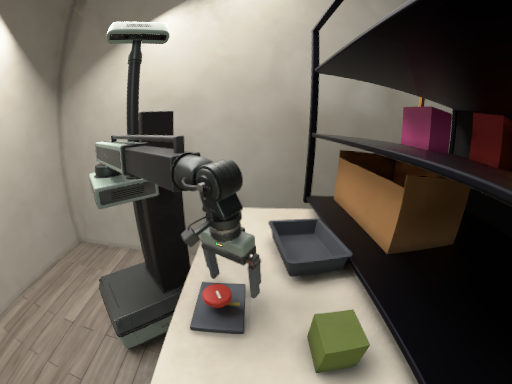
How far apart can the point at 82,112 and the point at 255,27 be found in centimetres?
168.9

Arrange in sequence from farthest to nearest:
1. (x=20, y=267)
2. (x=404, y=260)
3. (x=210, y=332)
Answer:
1. (x=20, y=267)
2. (x=404, y=260)
3. (x=210, y=332)

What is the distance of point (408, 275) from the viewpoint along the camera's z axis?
0.466m

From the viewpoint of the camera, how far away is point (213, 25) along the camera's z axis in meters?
1.325

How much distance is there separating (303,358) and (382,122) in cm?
184.0

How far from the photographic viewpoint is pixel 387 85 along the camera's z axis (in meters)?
0.895

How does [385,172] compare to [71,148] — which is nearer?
[385,172]

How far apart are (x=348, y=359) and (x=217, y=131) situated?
62.24 inches

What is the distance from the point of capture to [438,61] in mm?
420

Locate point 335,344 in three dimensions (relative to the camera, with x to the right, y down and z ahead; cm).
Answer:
(12.6, 24.2, 27.1)

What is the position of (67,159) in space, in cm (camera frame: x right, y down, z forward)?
(-189.3, -32.6, 160.0)

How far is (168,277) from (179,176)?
91.7 cm

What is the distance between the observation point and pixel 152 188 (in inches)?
33.57

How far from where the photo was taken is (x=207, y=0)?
1245 mm

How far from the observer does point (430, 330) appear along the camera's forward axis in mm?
282

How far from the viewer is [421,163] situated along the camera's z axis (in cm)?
29.6

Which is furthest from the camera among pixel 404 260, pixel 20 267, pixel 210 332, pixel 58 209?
pixel 58 209

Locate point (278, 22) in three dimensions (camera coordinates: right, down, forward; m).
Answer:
(0.174, -1.312, 1.329)

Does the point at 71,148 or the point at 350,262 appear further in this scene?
the point at 71,148

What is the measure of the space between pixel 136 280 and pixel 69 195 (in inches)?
57.12

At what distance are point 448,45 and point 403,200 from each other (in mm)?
456

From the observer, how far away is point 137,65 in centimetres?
67.9

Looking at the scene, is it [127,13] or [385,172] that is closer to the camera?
[385,172]
